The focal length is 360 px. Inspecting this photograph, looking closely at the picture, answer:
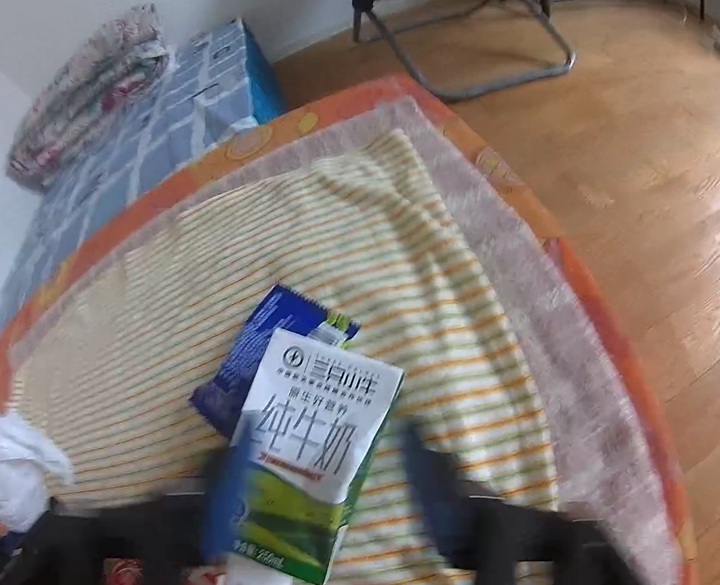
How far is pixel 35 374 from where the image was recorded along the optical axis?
309 millimetres

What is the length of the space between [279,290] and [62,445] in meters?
0.285

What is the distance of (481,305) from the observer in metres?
0.203

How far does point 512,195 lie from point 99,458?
400 mm

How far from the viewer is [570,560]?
0.160 ft

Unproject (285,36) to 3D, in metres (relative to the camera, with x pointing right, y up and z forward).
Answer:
(-0.300, 1.173, 1.301)

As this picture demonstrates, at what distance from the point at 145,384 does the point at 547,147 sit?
0.822 meters

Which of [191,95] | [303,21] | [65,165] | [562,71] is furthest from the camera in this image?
[303,21]

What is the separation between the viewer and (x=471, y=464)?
0.160 meters

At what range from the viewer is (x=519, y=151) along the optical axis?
681 millimetres

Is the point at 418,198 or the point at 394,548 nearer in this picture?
the point at 394,548

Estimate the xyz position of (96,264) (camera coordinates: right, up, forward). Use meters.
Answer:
(-0.318, 0.042, 0.351)

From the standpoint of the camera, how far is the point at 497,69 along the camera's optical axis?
2.798 ft

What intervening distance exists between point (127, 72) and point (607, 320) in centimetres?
135.4

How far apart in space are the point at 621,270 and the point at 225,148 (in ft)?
2.090

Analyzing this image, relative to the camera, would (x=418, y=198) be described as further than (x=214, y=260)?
No

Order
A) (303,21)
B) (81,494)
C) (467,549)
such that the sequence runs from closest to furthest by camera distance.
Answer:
(467,549), (81,494), (303,21)

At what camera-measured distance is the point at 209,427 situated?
0.686 ft

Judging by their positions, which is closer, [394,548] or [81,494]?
[394,548]

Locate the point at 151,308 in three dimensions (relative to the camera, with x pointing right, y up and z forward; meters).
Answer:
(-0.185, -0.011, 0.281)

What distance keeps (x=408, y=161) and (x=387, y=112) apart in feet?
0.264

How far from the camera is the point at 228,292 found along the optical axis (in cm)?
25.9

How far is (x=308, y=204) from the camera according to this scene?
28.0cm
